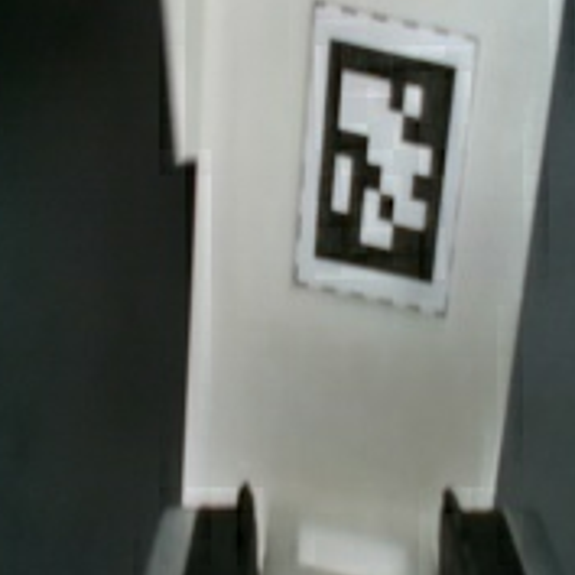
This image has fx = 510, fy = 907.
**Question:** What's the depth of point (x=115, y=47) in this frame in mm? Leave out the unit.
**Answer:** 150

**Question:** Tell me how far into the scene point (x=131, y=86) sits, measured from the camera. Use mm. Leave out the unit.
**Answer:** 152

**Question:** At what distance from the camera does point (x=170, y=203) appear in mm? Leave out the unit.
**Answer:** 158

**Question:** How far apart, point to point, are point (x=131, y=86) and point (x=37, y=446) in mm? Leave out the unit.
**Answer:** 77

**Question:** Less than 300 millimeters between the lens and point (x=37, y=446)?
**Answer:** yes

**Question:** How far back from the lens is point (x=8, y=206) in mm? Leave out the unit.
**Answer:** 161

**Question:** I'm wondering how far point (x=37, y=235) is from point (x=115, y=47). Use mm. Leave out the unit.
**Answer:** 42

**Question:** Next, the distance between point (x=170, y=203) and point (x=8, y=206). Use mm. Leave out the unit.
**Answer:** 49

